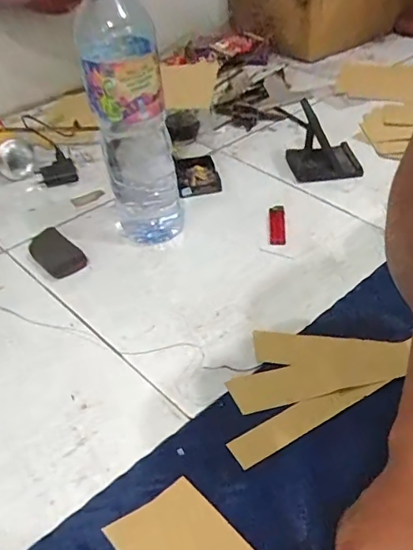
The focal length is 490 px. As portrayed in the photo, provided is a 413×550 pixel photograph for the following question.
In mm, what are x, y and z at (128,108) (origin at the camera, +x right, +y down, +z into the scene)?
(-84, -180, 572)

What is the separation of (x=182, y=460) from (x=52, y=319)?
0.254 meters

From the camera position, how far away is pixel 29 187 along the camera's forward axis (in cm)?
85.9

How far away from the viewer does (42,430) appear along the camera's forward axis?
1.583ft

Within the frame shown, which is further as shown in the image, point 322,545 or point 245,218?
point 245,218

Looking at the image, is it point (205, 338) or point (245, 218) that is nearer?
point (205, 338)

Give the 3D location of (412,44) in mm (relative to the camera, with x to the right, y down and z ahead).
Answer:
(532, -588, 1282)

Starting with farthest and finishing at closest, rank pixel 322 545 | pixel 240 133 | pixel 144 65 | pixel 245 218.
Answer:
1. pixel 240 133
2. pixel 245 218
3. pixel 144 65
4. pixel 322 545

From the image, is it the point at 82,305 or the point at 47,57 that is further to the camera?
the point at 47,57

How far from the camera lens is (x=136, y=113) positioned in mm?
579

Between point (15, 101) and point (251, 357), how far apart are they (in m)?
0.869

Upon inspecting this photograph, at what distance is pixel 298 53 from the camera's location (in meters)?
1.242

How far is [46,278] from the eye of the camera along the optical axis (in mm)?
657

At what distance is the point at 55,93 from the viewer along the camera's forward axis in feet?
3.849

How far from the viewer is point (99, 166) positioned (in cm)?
88.8

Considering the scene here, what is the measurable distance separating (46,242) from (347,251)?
0.414 m

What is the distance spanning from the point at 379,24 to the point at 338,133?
0.582 m

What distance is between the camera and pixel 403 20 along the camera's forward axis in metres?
1.323

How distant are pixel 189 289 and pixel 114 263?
0.122 metres

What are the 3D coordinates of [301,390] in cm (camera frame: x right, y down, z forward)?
(9.9, 12.1, 49.1)

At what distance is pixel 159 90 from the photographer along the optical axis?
1.900 ft

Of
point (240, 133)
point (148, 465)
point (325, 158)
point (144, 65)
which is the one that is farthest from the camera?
point (240, 133)

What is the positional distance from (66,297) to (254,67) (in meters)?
0.797
